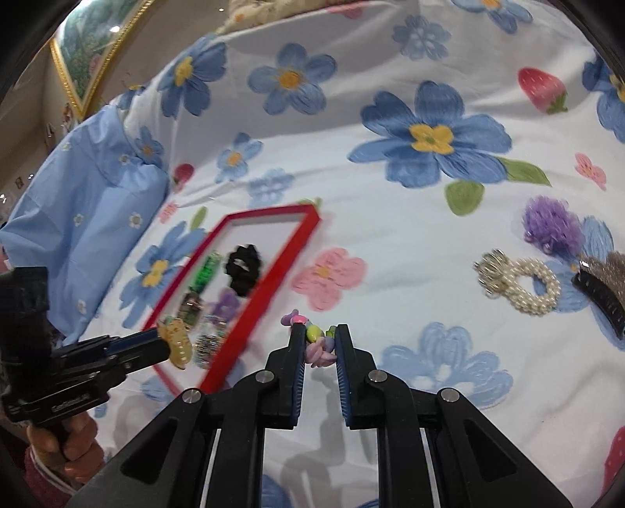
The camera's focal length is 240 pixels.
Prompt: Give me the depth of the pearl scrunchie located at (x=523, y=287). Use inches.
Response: 5.9 inches.

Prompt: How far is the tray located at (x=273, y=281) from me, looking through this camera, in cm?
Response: 26.4 centimeters.

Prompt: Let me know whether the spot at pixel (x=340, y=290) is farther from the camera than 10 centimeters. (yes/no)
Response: Yes.

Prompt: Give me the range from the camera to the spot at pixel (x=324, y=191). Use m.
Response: 0.354 meters.

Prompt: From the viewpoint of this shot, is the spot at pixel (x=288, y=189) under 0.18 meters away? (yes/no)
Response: No.

